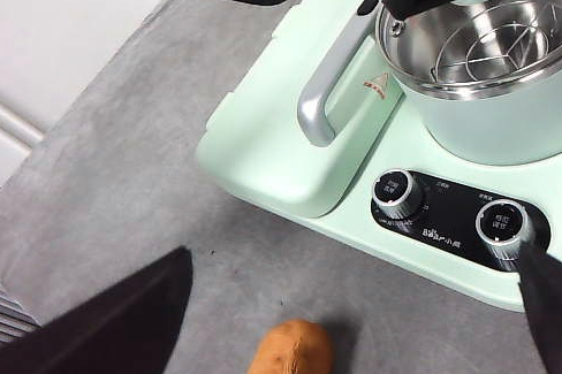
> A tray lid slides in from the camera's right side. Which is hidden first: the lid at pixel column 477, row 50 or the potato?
the lid
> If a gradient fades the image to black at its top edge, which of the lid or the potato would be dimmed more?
the lid
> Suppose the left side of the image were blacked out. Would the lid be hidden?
no
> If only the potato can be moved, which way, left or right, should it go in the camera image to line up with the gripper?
right
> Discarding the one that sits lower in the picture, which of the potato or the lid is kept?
the lid
